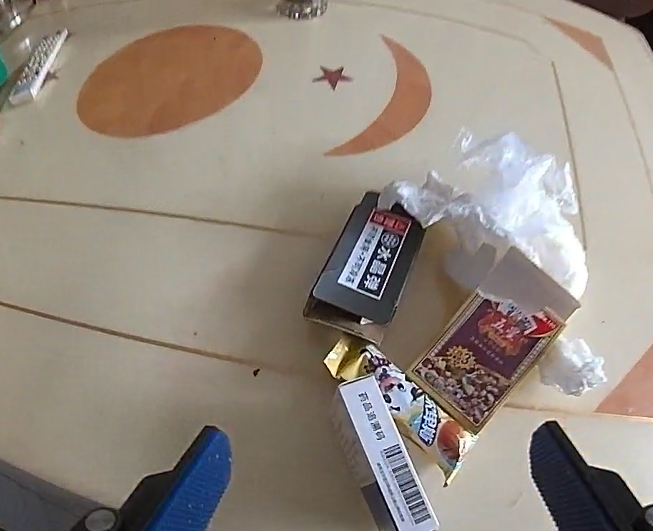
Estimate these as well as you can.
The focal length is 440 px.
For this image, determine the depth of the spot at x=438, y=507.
Its depth is about 238 millimeters.
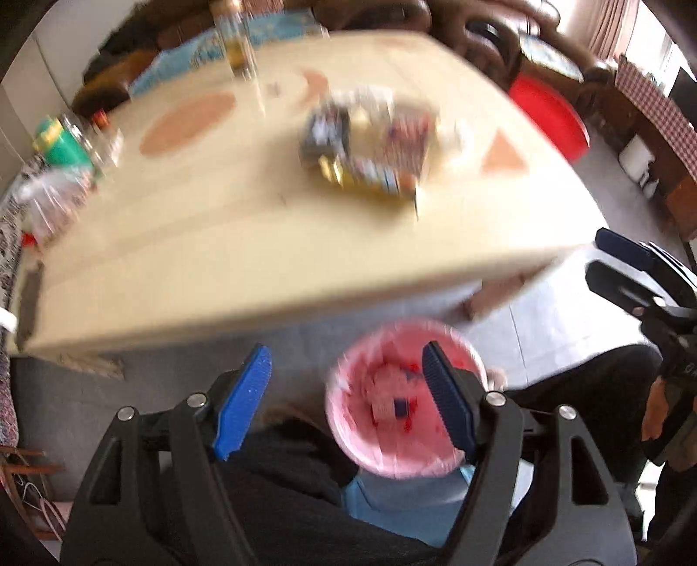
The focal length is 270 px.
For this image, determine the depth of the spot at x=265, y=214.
Its depth is about 264 millimeters.
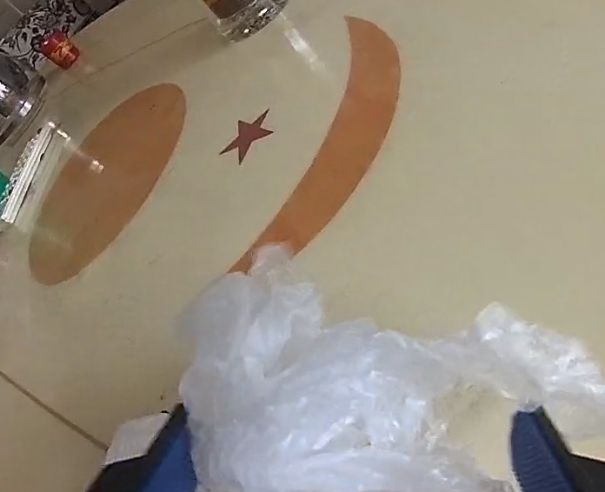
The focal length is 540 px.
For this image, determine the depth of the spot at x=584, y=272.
Its depth is about 153 millimeters.
